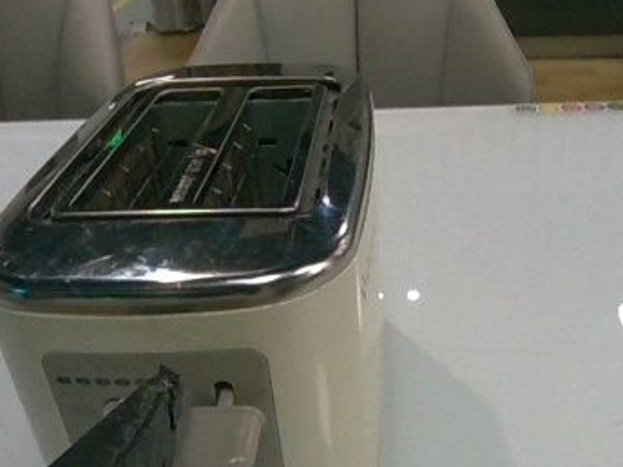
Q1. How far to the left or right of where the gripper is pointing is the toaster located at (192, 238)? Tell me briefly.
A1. Around 0.081 m left.

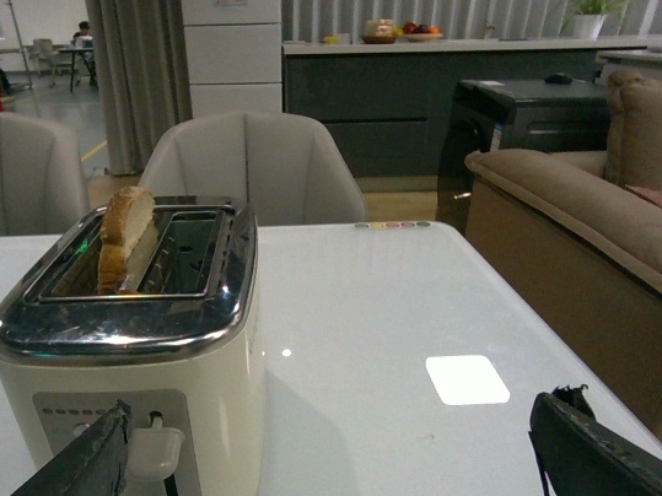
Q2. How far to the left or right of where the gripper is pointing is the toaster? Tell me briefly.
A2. Around 0.061 m left.

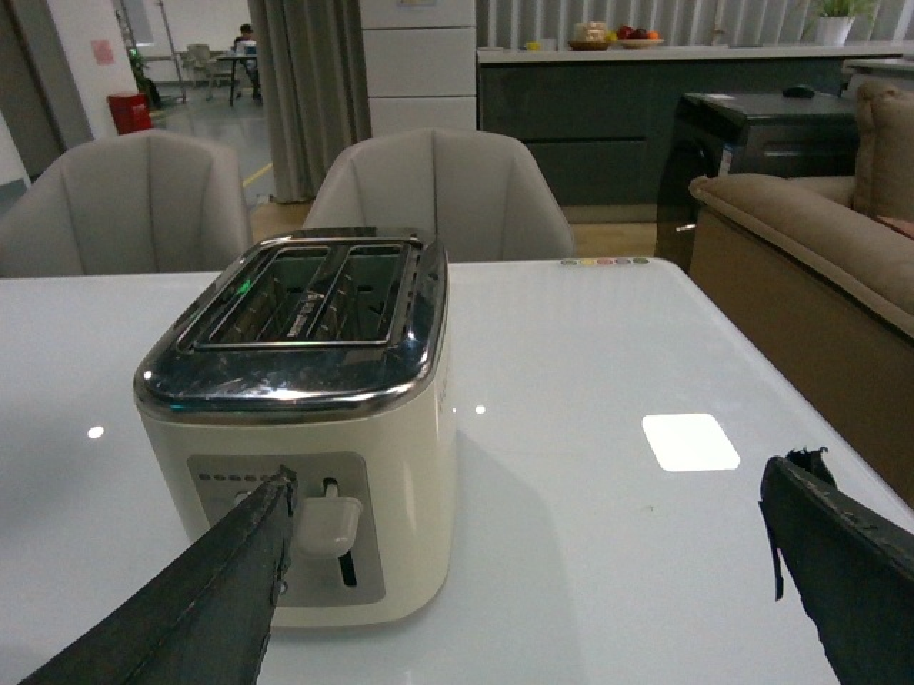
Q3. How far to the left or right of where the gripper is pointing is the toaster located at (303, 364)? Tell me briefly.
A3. Around 0.082 m left.

